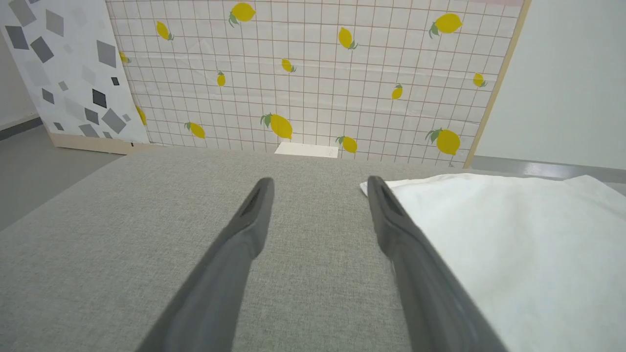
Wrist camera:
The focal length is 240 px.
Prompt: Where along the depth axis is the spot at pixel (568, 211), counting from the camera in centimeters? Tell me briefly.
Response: 25.9 centimetres or so.

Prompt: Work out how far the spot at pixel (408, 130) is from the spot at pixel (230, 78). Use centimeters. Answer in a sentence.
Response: I'd say 63.5 centimetres.

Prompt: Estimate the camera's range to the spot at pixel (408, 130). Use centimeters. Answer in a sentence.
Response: I'd say 81.6 centimetres.

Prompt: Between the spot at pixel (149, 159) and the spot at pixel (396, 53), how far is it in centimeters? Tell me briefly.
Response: 68.9 centimetres

